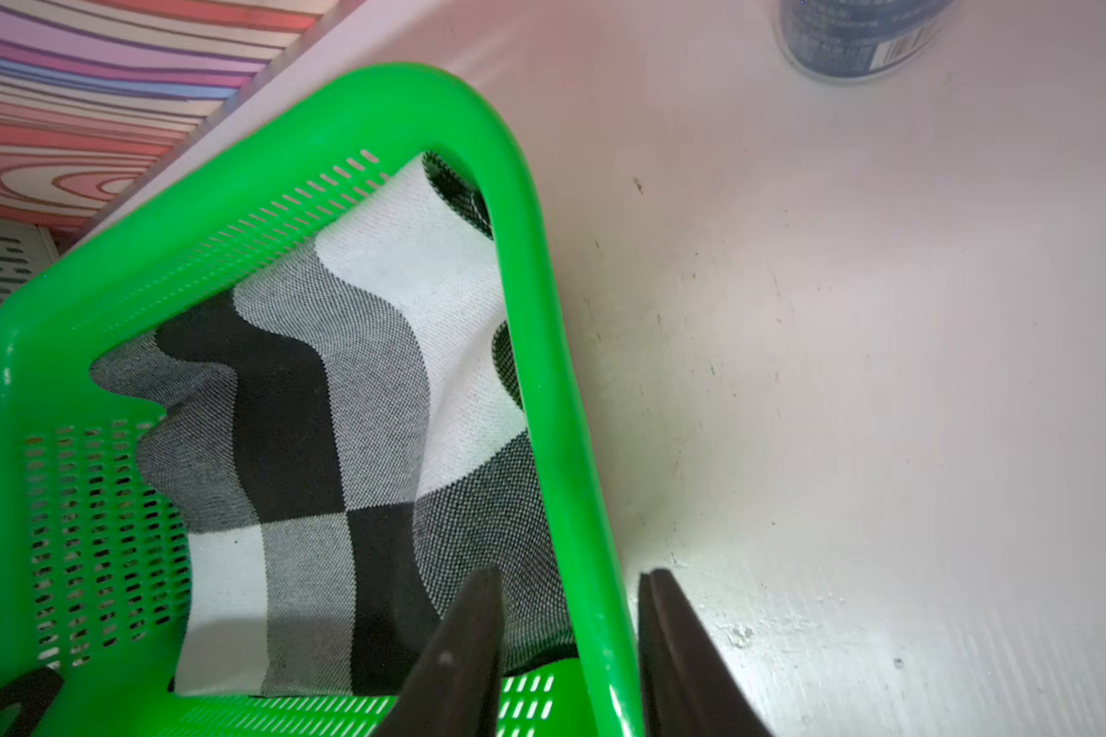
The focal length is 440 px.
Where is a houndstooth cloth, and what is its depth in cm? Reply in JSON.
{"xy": [338, 451], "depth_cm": 24.0}
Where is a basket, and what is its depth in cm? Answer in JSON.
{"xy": [82, 546], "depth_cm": 27.4}
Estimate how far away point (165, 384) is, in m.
0.27
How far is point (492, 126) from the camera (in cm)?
13.1
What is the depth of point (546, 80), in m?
0.23
